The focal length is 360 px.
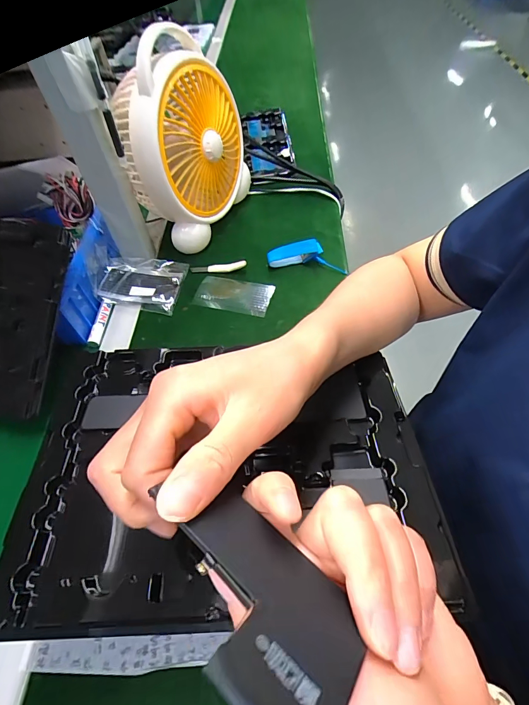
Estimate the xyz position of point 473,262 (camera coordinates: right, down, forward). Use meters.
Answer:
(0.165, -0.071, 0.282)

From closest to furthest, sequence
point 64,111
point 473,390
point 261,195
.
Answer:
point 473,390, point 64,111, point 261,195

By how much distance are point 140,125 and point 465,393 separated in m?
0.461

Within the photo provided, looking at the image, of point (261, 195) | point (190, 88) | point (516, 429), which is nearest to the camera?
point (516, 429)

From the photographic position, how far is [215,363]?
183 millimetres

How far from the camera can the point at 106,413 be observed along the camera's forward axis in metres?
0.310

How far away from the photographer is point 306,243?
508mm

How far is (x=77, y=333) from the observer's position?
0.456 m

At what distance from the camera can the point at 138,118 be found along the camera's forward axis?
1.407 ft

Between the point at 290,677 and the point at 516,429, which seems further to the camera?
the point at 516,429

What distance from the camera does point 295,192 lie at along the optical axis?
2.124ft

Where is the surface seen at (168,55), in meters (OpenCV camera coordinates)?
(-0.115, -0.358, 0.431)

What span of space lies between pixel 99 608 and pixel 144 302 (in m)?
0.374

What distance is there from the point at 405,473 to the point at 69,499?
25.1cm

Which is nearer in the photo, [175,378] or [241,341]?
[175,378]

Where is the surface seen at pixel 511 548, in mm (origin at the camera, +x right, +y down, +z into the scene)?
(149, 119, 216)

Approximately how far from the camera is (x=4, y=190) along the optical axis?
47.7 cm

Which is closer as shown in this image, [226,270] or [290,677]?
[290,677]

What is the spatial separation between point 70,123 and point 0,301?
211 millimetres

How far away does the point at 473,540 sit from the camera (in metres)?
0.243

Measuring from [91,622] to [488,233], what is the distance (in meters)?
0.368

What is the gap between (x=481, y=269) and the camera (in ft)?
0.910

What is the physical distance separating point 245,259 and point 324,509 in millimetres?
439
